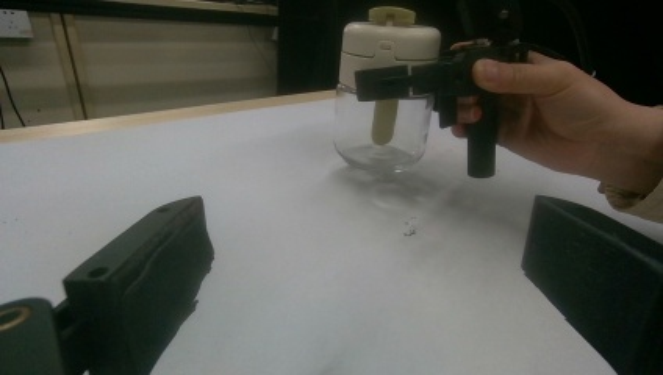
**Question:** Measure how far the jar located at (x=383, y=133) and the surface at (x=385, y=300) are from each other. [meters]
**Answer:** 0.138 m

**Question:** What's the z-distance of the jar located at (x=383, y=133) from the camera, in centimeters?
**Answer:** 28.1 cm

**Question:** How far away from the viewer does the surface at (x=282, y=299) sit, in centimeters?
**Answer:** 19.3 cm

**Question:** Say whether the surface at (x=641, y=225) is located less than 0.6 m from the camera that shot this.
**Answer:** yes

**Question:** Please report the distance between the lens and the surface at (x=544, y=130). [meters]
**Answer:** 0.257 m

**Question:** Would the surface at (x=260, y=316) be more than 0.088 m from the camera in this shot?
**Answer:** yes

